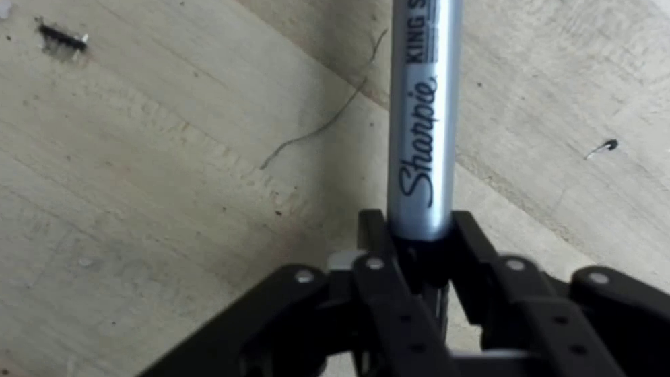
Given 0.09 m, is the marker at <423, 110> nearer the camera than that?
A. No
B. Yes
A.
Which is at less depth: point <174, 336> or point <405, 177>?
A. point <405, 177>
B. point <174, 336>
A.
Estimate the true distance between the marker at <423, 110> and point <347, 293>.
A. 0.019 m
B. 0.033 m
C. 0.059 m
C.
how far is point <266, 175> from point <475, 345> in real life
A. 0.118 m
B. 0.510 m
C. 0.245 m
D. 0.057 m
A.
Work out how far point <475, 345> is from the camera's viewpoint.
A. 0.154 m
B. 0.216 m
B.
How far does point <347, 293> lie from the point of view of this shot?
A. 0.063 m
B. 0.033 m
C. 0.123 m
C.
Find the distance between point <266, 175> and the camera.
A. 0.090 m
B. 0.189 m
B.
What's the 3D distance point <99, 38> to point <405, 177>?
A. 0.116 m
B. 0.054 m
A.
